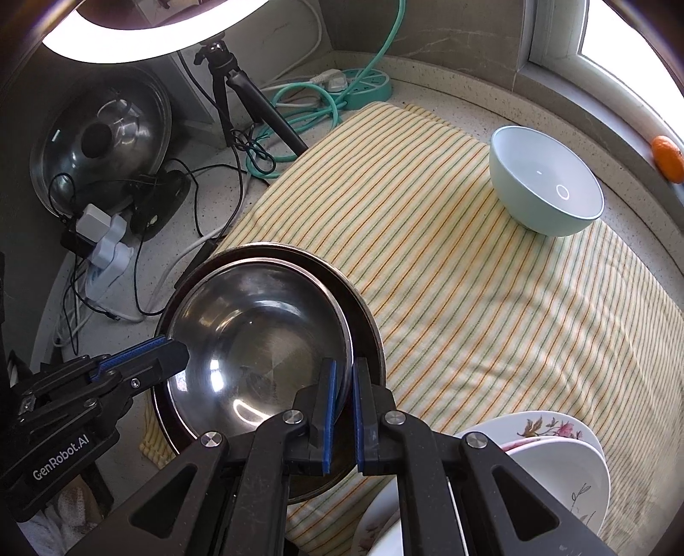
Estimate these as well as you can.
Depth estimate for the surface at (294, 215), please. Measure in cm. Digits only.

23.3

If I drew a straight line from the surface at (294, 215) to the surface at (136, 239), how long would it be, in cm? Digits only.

31.0

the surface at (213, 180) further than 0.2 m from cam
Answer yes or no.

Yes

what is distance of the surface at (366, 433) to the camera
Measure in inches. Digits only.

2.9

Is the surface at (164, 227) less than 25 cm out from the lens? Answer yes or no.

No

